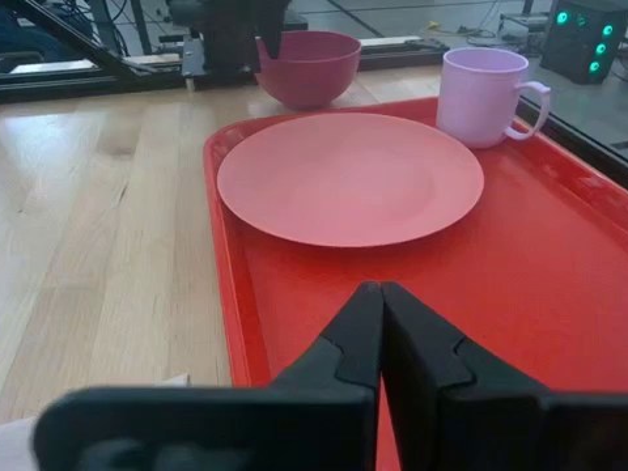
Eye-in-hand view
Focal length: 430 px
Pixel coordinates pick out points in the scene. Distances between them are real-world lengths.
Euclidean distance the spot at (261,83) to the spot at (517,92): 31.7 centimeters
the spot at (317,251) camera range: 34.5 centimeters
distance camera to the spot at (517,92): 42.2 centimeters
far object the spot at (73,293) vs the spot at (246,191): the spot at (246,191)
